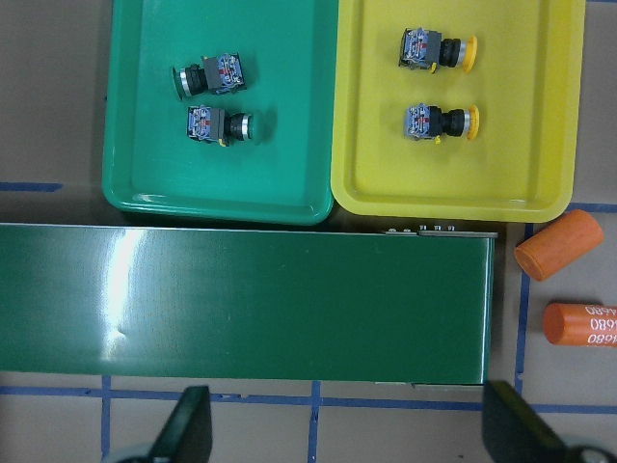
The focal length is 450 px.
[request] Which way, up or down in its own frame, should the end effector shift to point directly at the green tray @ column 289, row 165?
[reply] Up.
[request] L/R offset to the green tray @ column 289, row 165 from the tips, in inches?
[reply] Left: 1.5 in.
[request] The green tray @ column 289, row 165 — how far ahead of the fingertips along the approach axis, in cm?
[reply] 36.3 cm.
